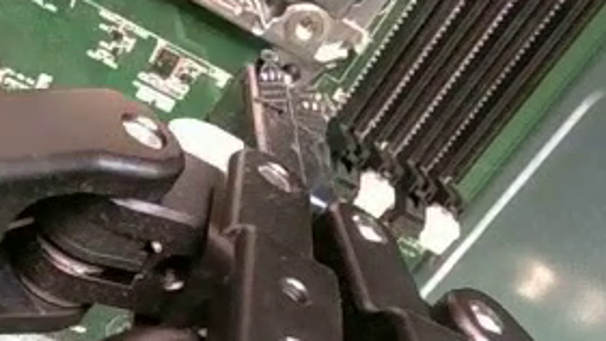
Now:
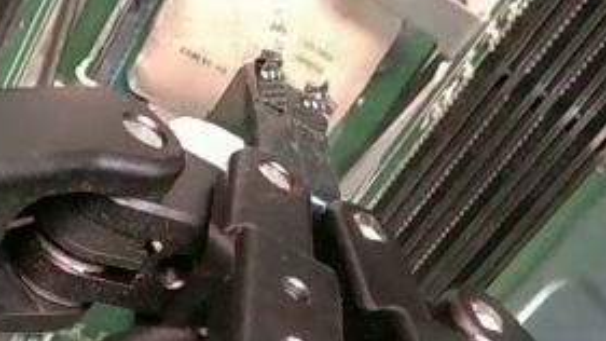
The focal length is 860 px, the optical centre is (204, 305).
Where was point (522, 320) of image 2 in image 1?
[565, 134]
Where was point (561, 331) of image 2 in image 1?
out of view
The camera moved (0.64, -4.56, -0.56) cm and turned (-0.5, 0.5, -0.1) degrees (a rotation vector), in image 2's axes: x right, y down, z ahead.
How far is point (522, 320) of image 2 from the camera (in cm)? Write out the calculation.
In image 1: (565, 134)
Lens distortion: small
Corrected for the turn = (565, 134) rotated by (0.5, -0.5, 0.1) degrees = (557, 127)
Parallax in y = 127 - 320 = -193 px
Pixels from centre = 127 - 305 = -178 px
Depth = (focal length * move down - pixels from centre * move ahead) / parallax = (860 * (-4.56) - (-178) * (-0.56)) / (-193) = (-3921.6 - 99.68) / (-193) = -4021.28 / (-193) = 20.8 cm
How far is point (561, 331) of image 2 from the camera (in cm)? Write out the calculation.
In image 1: out of view, so can't triangulate
Depth by eye ≈ 19.6 cm
